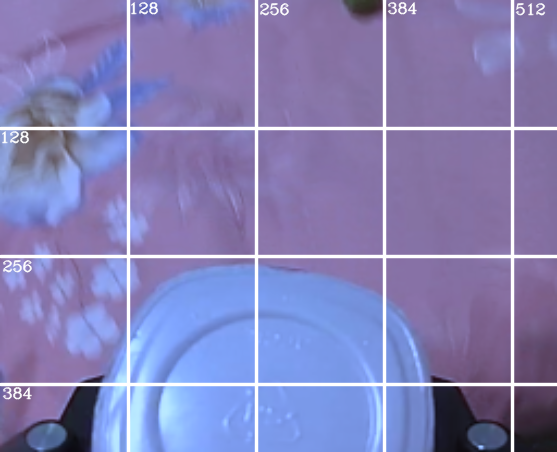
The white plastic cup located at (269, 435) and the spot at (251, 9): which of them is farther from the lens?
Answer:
the spot at (251, 9)
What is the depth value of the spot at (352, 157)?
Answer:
~35.2 centimetres
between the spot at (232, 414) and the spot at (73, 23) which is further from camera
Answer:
the spot at (73, 23)
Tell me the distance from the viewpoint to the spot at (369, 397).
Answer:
~6.3 centimetres
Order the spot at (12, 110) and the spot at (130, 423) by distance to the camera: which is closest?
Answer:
the spot at (130, 423)
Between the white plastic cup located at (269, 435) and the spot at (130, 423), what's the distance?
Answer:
~1.8 centimetres
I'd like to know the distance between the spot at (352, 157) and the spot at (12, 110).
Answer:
~32.4 centimetres
